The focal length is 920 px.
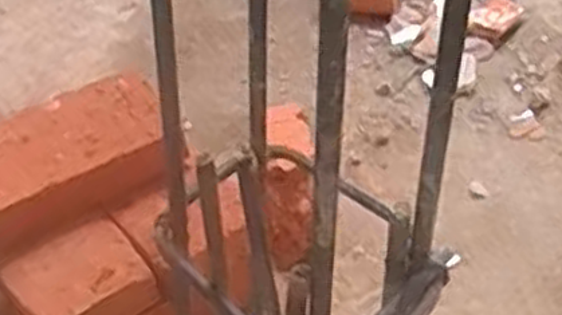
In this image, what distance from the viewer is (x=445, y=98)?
0.32 meters

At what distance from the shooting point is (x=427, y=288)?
1.216ft

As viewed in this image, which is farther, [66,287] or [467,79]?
[467,79]

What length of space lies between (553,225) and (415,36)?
0.32 meters

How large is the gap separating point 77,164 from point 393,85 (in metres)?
0.46

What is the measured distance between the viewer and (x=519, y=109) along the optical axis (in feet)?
3.50

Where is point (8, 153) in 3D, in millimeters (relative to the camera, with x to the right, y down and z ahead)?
(-238, -3, 804)

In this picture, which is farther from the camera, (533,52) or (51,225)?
(533,52)

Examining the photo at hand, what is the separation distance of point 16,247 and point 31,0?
58.2 cm

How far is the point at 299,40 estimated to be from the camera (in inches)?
46.25

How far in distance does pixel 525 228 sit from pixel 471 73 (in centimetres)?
23.4

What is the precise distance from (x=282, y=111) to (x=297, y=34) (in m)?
0.25

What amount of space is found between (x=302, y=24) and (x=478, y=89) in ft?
0.80

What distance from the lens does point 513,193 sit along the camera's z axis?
98.6cm

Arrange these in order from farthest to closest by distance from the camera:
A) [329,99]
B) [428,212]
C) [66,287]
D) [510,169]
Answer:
[510,169], [66,287], [428,212], [329,99]

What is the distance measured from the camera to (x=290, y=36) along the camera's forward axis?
1173mm

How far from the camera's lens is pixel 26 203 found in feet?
2.52

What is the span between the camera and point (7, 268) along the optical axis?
78.4cm

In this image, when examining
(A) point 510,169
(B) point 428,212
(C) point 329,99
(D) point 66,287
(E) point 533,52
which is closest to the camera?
(C) point 329,99

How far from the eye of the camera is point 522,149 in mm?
1031

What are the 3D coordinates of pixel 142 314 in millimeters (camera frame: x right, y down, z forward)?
(-120, 136, 793)

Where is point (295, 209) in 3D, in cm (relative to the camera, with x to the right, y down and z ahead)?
(1.5, 5.2, 90.9)

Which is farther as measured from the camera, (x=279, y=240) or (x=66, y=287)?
(x=279, y=240)
